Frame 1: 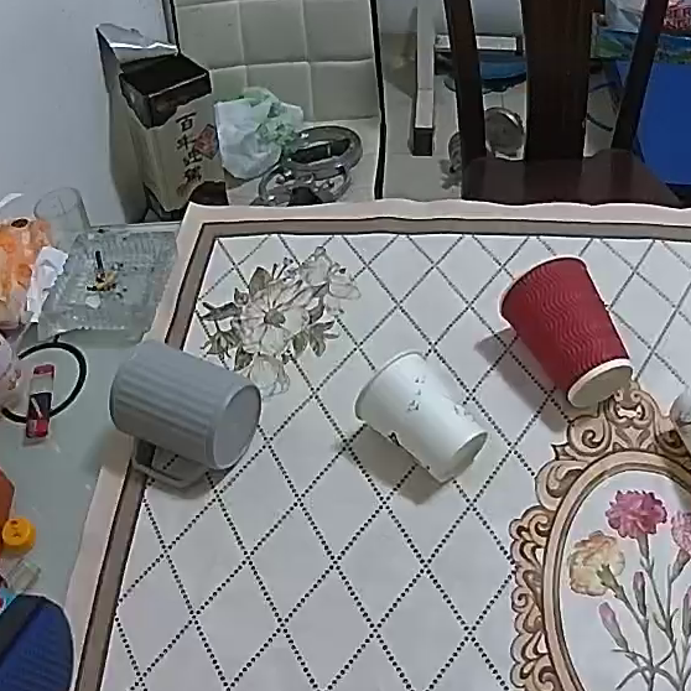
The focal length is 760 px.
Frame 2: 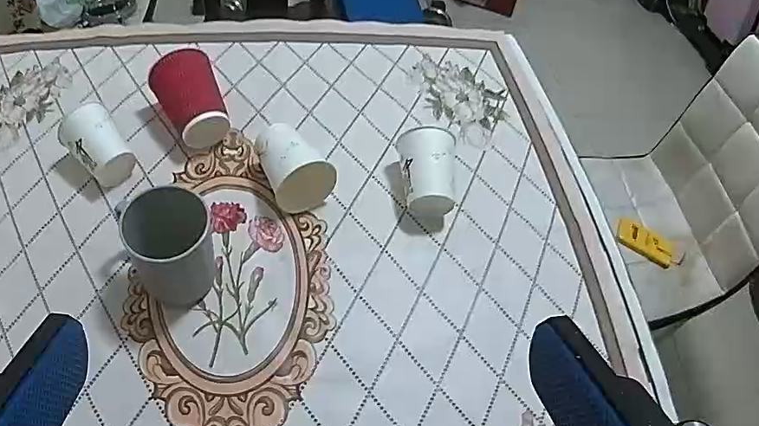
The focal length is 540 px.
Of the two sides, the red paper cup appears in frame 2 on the left.
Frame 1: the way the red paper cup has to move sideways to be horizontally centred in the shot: left.
